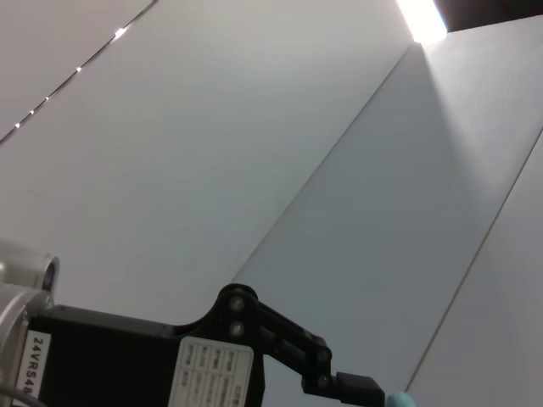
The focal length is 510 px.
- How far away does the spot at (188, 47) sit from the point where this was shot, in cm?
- Somewhere near 79.0 cm.
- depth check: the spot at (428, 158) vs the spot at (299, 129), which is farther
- The spot at (299, 129), I'd say.
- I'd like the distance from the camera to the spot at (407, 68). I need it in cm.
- About 103.9 cm from the camera.
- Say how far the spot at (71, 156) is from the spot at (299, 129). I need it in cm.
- About 40.5 cm.
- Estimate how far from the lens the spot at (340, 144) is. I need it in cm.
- Estimated at 98.6 cm.
